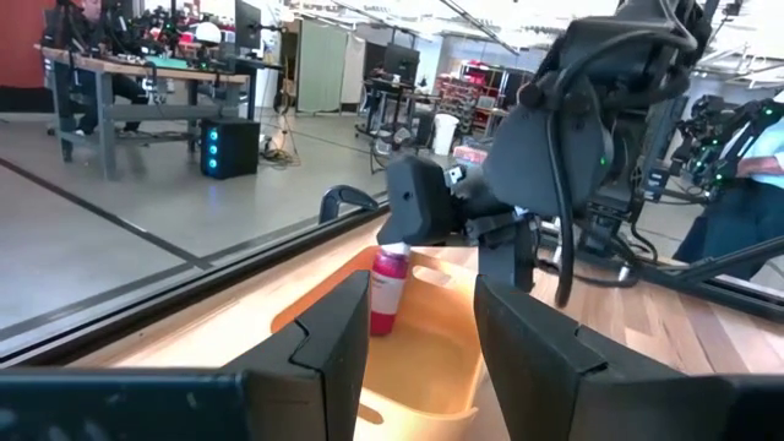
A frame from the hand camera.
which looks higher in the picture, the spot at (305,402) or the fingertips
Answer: the fingertips
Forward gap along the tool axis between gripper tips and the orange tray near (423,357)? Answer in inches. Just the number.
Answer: 8.8
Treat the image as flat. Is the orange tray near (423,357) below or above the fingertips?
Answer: below
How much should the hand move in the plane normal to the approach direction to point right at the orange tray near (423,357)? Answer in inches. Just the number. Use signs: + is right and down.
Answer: (0.7, 7.7)
